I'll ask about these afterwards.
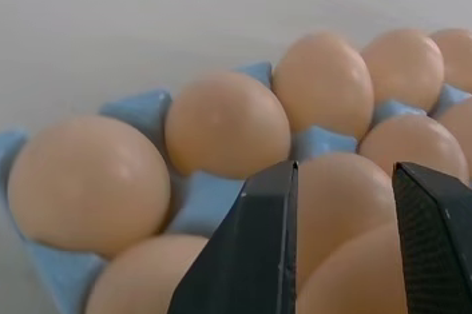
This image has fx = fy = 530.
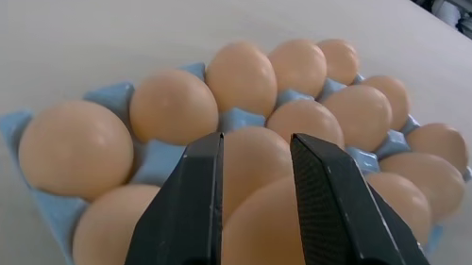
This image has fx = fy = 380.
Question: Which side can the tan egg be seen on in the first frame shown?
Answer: left

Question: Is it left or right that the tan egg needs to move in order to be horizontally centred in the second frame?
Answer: right

